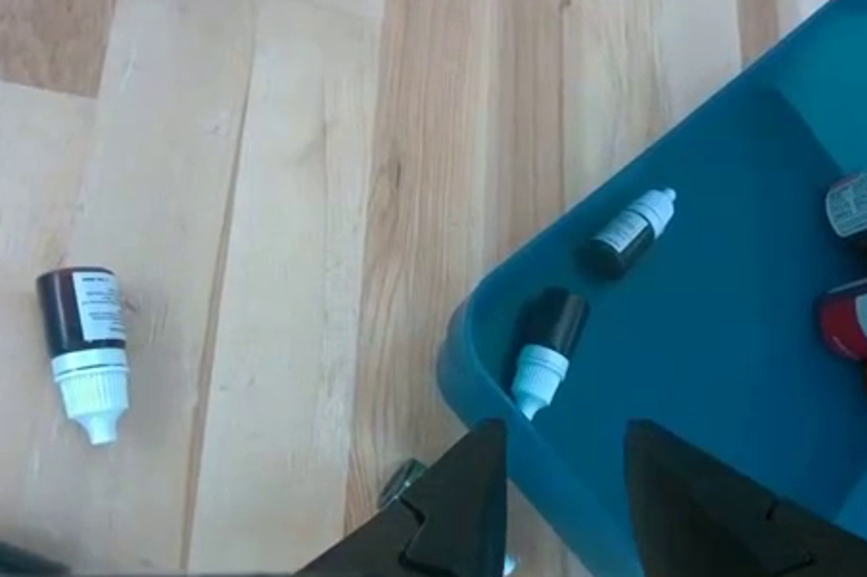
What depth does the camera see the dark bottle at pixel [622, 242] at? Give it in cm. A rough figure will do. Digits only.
23
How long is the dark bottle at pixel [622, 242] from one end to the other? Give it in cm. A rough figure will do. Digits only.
5
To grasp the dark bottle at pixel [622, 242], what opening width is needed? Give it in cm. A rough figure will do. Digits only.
2
